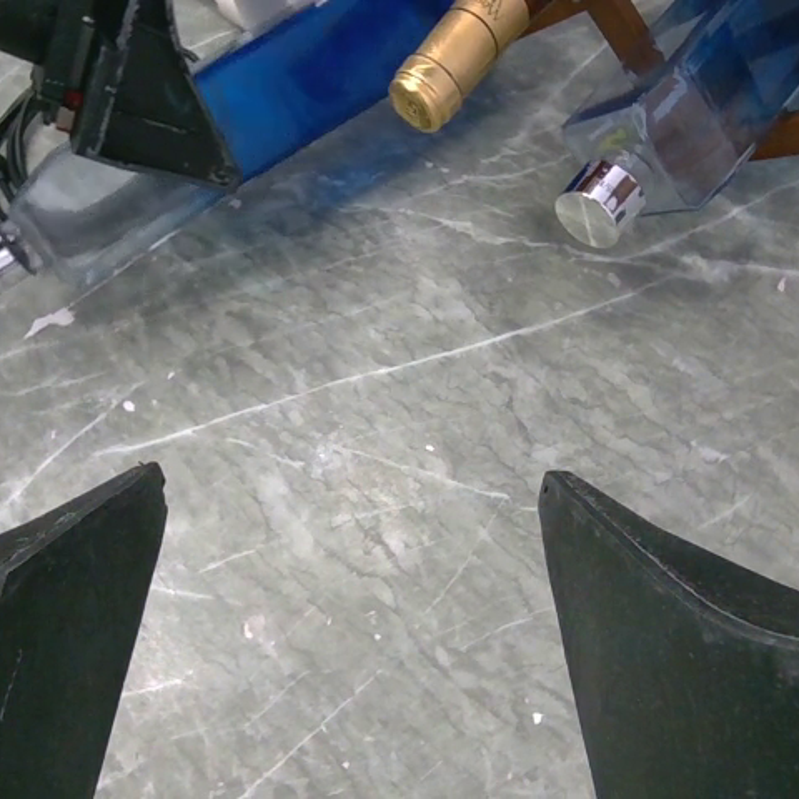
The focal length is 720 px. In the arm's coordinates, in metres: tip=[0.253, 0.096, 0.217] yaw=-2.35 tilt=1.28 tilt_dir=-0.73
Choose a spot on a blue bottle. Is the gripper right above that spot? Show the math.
Blue bottle: at (302, 79)
Going straight down, the gripper lands at: (434, 608)
Gap right in the image ≈ -0.056 m
Gap up in the image ≈ 0.259 m
Image right, in the arm's axes = (cos(yaw), sin(yaw)) = (cos(-2.35), sin(-2.35)) = (-0.703, -0.711)
Image up, in the arm's axes = (-sin(yaw), cos(yaw)) = (0.711, -0.703)
Move = gap right × image right + gap up × image up = -0.056 × (-0.703, -0.711) + 0.259 × (0.711, -0.703) = (0.224, -0.142) m
Goal = tip + move = (0.253, 0.096) + (0.224, -0.142) = (0.477, -0.046) m
Length of the move = √(0.224² + (-0.142)²) = 0.265 m
Lined up (within 0.02 m)? 0.265 ≥ 0.02, so no
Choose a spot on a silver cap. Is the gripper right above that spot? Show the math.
Silver cap: at (600, 203)
Going straight down, the gripper lands at: (434, 608)
Gap right in the image ≈ 0.083 m
Gap up in the image ≈ 0.158 m
Image right, in the arm's axes = (cos(yaw), sin(yaw)) = (cos(-2.35), sin(-2.35)) = (-0.703, -0.711)
Image up, in the arm's axes = (-sin(yaw), cos(yaw)) = (0.711, -0.703)
Move = gap right × image right + gap up × image up = 0.083 × (-0.703, -0.711) + 0.158 × (0.711, -0.703) = (0.054, -0.170) m
Goal = tip + move = (0.253, 0.096) + (0.054, -0.170) = (0.307, -0.074) m
Length of the move = √(0.054² + (-0.170)²) = 0.178 m
Lined up (within 0.02 m)? 0.178 ≥ 0.02, so no
